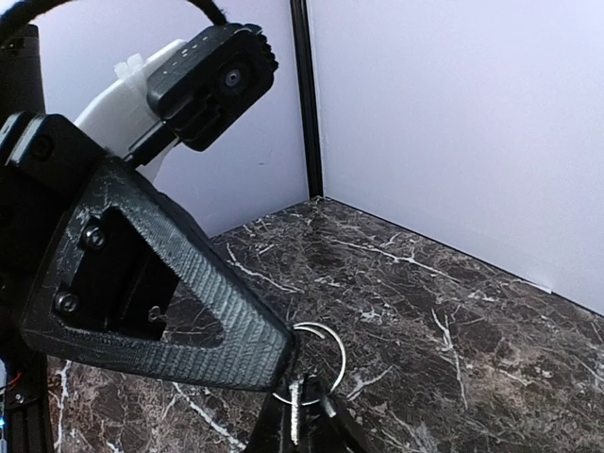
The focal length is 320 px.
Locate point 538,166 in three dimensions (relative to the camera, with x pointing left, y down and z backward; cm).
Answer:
(-38.8, -9.6, -40.4)

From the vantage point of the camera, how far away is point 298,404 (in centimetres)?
7.6

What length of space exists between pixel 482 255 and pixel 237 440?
1.701 ft

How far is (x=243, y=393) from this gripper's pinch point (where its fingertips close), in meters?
0.293

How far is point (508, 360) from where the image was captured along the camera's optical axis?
0.324 metres

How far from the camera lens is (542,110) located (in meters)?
0.369

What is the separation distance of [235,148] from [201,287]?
2.271 feet

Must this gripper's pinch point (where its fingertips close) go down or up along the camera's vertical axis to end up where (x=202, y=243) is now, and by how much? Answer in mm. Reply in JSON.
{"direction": "up", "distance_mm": 48}

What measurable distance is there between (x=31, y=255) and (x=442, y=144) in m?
0.610

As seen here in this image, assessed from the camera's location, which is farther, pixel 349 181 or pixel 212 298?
pixel 349 181

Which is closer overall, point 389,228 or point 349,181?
point 389,228

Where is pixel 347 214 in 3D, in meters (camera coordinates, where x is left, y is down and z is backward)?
(-0.126, -0.029, -0.734)

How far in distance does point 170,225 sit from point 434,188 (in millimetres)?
603

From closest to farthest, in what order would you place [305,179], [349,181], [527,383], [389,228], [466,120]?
[527,383], [466,120], [389,228], [349,181], [305,179]

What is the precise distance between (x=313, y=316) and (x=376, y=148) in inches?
16.18

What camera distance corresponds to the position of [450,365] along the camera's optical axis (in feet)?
1.108

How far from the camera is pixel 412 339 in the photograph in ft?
1.275

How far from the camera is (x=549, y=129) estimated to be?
36.9 centimetres

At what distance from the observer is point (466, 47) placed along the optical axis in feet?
1.413

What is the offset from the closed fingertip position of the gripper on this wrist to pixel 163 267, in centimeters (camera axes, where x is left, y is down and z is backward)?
(4.6, -3.8, -1.3)

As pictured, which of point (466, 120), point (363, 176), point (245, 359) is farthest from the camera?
point (363, 176)

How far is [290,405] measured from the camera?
0.248 ft

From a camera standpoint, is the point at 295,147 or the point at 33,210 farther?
the point at 295,147

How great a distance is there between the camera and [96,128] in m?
0.106

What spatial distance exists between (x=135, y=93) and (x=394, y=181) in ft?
2.072

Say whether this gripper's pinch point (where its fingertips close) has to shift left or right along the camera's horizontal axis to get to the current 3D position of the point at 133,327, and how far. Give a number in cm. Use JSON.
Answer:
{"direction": "left", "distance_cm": 5.6}

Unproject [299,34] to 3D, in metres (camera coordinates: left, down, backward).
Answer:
(-0.017, -0.477, -0.704)
